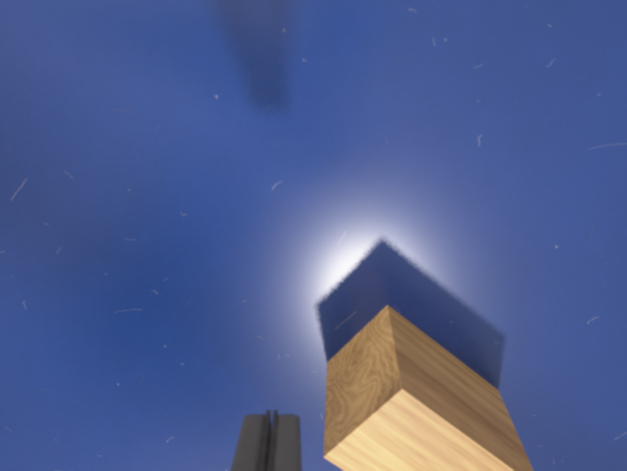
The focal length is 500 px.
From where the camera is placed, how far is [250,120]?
19.7cm

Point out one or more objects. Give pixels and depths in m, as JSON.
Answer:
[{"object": "block", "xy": [412, 406], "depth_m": 0.176}]

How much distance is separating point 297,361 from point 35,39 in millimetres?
175

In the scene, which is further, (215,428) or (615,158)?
(215,428)

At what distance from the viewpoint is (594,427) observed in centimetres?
24.8

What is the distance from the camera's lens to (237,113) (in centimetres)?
19.6

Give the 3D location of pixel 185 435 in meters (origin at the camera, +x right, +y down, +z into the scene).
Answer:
(-0.068, 0.106, 0.263)

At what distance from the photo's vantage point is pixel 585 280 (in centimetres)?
21.7

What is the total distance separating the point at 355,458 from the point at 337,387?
0.111ft

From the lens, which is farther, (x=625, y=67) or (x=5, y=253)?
(x=5, y=253)

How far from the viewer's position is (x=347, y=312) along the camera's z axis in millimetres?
229

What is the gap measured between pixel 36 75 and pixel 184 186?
0.230ft

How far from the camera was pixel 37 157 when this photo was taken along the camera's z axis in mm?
207

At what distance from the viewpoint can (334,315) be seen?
0.23m

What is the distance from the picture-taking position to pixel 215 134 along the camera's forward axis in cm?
20.0

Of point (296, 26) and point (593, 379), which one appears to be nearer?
point (296, 26)

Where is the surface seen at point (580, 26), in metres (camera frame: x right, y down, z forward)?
(0.096, -0.075, 0.178)

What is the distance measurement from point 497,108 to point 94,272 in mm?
187
